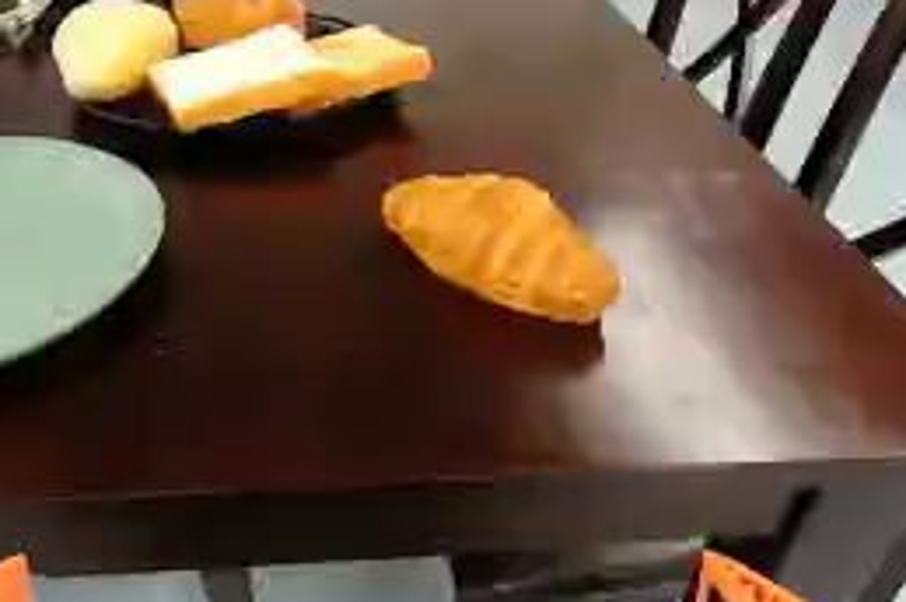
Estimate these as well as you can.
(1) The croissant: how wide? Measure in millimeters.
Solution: 65
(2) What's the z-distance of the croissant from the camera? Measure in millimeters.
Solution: 404
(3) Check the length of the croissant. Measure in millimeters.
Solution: 132
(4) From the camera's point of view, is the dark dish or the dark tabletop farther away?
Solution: dark dish
